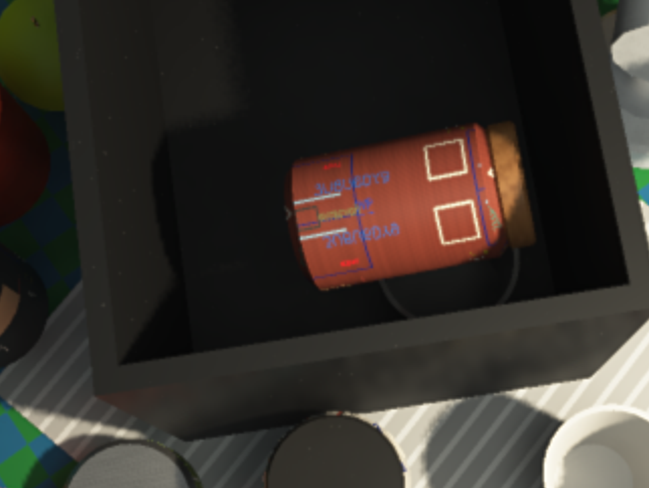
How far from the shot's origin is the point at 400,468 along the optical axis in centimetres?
63.3

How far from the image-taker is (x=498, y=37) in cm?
79.6

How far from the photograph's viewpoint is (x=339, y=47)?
2.632 ft

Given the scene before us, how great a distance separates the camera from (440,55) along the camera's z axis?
0.795 m

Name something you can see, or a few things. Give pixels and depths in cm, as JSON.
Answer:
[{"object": "cup", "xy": [615, 476], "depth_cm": 71.4}]
